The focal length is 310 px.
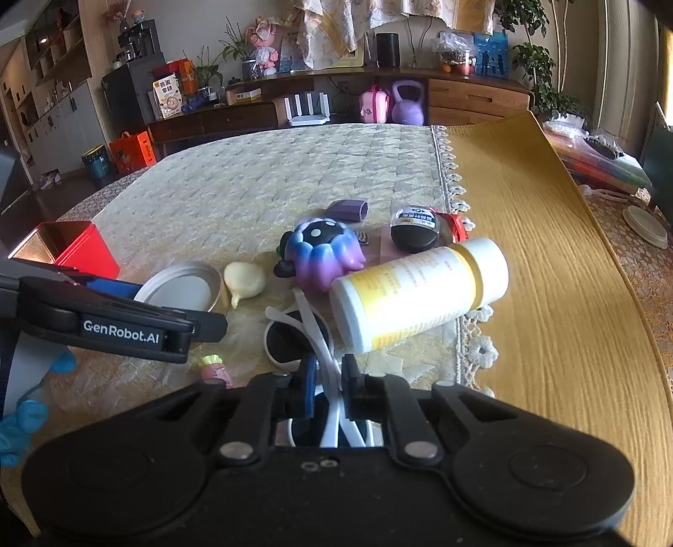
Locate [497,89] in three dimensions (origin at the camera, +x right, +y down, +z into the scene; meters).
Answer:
(0.772, -0.912, 1.078)

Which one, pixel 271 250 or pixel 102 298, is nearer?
pixel 102 298

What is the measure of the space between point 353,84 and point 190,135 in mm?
1145

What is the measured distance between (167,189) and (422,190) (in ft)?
1.164

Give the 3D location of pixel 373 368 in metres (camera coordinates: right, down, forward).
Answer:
(0.025, 0.046, 0.175)

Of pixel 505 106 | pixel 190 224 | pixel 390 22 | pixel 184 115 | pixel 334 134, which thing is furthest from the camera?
pixel 184 115

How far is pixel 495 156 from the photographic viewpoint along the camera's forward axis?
0.381 metres

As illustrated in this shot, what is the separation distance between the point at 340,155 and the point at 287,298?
0.886ft

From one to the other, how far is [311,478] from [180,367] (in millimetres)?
168

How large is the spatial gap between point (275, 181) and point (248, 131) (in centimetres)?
161.7

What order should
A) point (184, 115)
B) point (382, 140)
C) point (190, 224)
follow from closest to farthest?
1. point (190, 224)
2. point (382, 140)
3. point (184, 115)

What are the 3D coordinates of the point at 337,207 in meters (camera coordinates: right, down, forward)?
(0.007, -0.073, 0.281)

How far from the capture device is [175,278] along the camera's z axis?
227mm

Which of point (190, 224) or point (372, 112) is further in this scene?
point (372, 112)

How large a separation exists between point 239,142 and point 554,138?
0.523 m

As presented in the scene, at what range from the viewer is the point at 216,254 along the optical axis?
0.271 m

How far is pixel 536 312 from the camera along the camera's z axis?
0.188 metres

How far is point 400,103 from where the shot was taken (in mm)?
1345

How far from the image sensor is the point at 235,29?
147.5 cm

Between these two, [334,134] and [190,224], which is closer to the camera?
[190,224]

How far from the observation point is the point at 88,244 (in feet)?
0.752

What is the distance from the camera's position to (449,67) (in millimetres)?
1201

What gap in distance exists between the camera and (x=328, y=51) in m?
1.408
